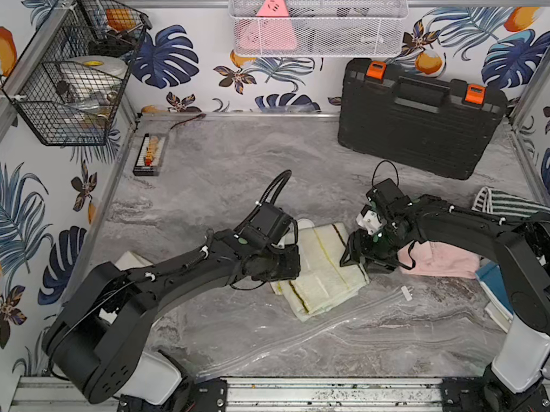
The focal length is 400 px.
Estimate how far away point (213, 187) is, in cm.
107.0
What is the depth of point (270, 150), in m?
1.159
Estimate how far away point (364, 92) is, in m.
0.949
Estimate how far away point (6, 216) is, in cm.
75.1
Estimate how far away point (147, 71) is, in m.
1.151
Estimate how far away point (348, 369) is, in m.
0.802
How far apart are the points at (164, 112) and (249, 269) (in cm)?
79.0
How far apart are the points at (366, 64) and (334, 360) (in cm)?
65.5
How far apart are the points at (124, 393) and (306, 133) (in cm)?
80.7
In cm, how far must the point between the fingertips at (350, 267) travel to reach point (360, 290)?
5.6
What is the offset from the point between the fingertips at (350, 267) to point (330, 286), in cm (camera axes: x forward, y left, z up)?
-4.5, 4.8, -2.9
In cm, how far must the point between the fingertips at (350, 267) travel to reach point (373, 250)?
11.0
